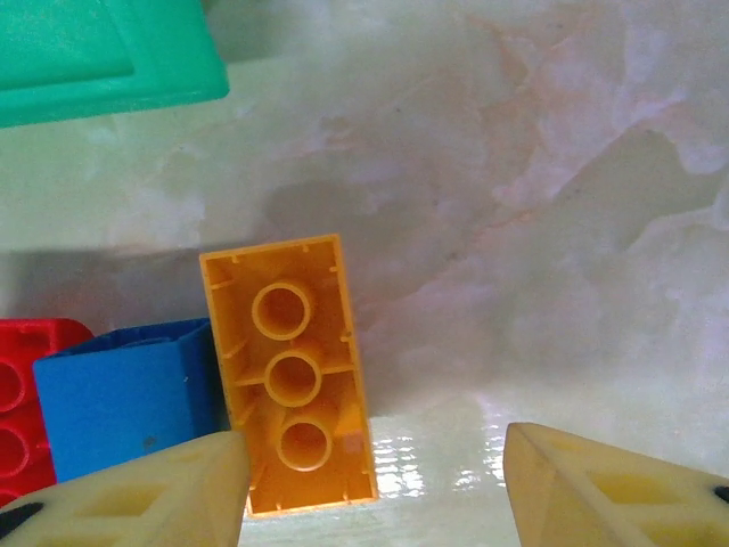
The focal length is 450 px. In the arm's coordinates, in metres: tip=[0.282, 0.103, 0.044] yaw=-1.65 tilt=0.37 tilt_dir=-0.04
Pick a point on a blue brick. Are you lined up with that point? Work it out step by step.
Blue brick: at (125, 405)
Going straight down, the gripper lands at: (376, 414)
Offset right in the picture ~ -0.053 m
Offset up in the picture ~ 0.010 m
Picture right, in the arm's axes = (cos(yaw), sin(yaw)) = (cos(-1.65), sin(-1.65)) = (-0.079, -0.997)
Picture up, in the arm's axes = (-sin(yaw), cos(yaw)) = (0.997, -0.079)
Move = offset right * picture right + offset up * picture up = -0.053 * (-0.079, -0.997) + 0.010 * (0.997, -0.079) = (0.014, 0.052) m
Goal = tip + move = (0.282, 0.103) + (0.014, 0.052) = (0.296, 0.155) m
Distance to move = sqrt(0.014**2 + 0.052**2) = 0.054 m
Lined up (within 0.02 m)? 0.054 >= 0.02, so no
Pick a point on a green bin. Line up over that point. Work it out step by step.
Green bin: at (103, 56)
Going straight down, the gripper lands at: (376, 414)
Offset right in the picture ~ -0.049 m
Offset up in the picture ~ 0.079 m
Picture right, in the arm's axes = (cos(yaw), sin(yaw)) = (cos(-1.65), sin(-1.65)) = (-0.079, -0.997)
Picture up, in the arm's axes = (-sin(yaw), cos(yaw)) = (0.997, -0.079)
Move = offset right * picture right + offset up * picture up = -0.049 * (-0.079, -0.997) + 0.079 * (0.997, -0.079) = (0.083, 0.043) m
Goal = tip + move = (0.282, 0.103) + (0.083, 0.043) = (0.365, 0.146) m
Distance to move = sqrt(0.083**2 + 0.043**2) = 0.093 m
Lined up before the move (within 0.02 m)? 0.093 >= 0.02, so no
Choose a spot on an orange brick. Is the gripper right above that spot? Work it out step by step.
Orange brick: at (292, 369)
Going straight down, the gripper lands at: (376, 414)
Offset right in the picture ~ -0.020 m
Offset up in the picture ~ 0.012 m
Picture right, in the arm's axes = (cos(yaw), sin(yaw)) = (cos(-1.65), sin(-1.65)) = (-0.079, -0.997)
Picture up, in the arm's axes = (-sin(yaw), cos(yaw)) = (0.997, -0.079)
Move = offset right * picture right + offset up * picture up = -0.020 * (-0.079, -0.997) + 0.012 * (0.997, -0.079) = (0.014, 0.019) m
Goal = tip + move = (0.282, 0.103) + (0.014, 0.019) = (0.296, 0.122) m
Distance to move = sqrt(0.014**2 + 0.019**2) = 0.024 m
Lined up (within 0.02 m)? 0.024 >= 0.02, so no
